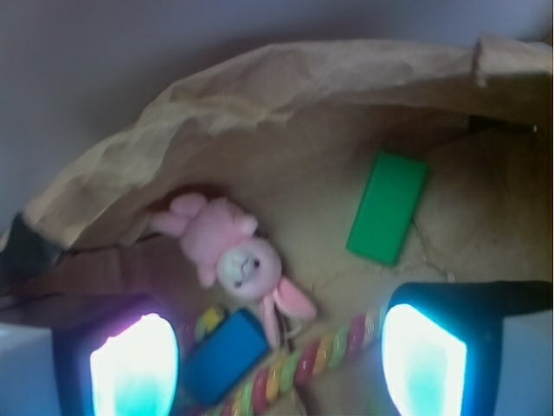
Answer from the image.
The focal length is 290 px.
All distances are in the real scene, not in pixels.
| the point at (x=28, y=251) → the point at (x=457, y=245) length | 205mm |
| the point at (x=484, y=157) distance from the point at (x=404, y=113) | 53mm |
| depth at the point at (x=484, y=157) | 154mm |
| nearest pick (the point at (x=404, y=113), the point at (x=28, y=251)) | the point at (x=28, y=251) |
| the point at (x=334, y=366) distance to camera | 154mm |
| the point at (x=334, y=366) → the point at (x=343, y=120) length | 135mm |
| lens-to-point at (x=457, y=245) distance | 163mm |
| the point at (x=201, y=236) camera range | 158mm |
